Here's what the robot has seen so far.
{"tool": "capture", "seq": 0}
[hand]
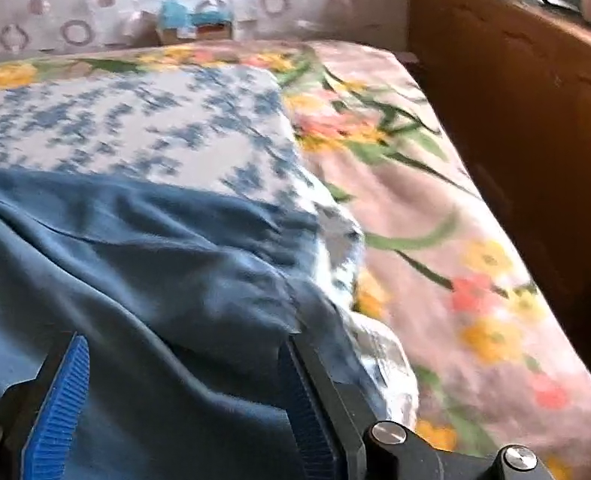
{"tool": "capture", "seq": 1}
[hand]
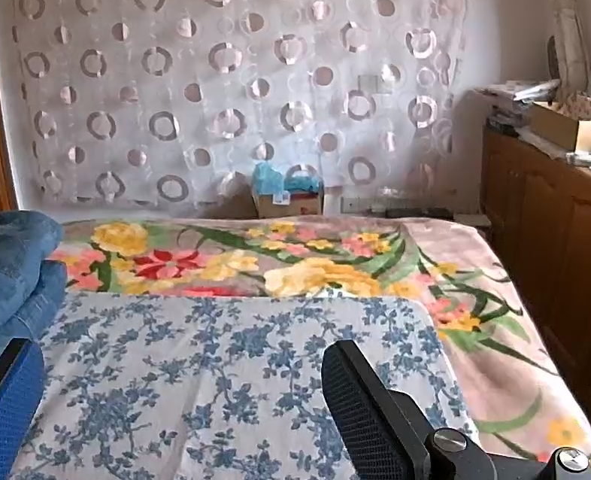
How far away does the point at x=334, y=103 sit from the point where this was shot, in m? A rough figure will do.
approx. 2.19 metres

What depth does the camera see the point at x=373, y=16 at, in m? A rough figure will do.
approx. 2.03 metres

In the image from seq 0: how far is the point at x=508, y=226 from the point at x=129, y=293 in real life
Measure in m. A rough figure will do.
approx. 1.50 metres

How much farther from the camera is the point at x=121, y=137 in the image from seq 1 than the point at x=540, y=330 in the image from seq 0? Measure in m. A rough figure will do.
1.58 metres

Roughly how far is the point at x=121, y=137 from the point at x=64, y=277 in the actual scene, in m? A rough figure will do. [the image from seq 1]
approx. 1.76 metres

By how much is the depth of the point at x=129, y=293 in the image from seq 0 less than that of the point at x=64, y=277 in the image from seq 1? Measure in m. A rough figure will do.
0.35 metres

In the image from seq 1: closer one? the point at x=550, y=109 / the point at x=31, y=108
the point at x=550, y=109

